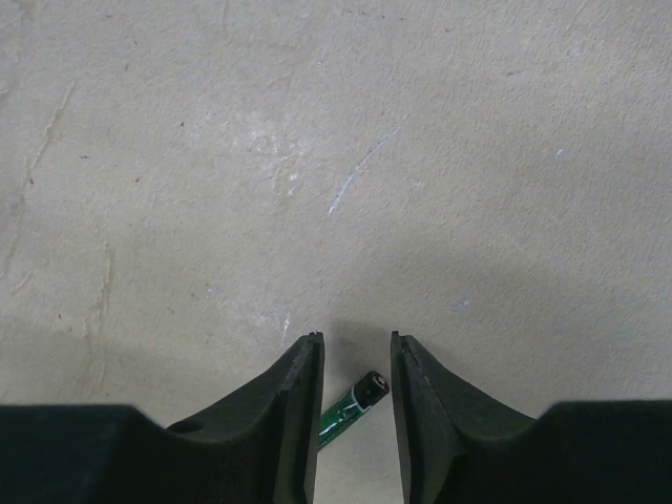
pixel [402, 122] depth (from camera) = 150 millimeters
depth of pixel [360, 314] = 164 millimeters
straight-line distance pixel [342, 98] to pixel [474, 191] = 54 millimeters
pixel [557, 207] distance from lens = 146 millimeters
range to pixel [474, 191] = 150 millimeters
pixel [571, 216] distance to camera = 145 millimeters
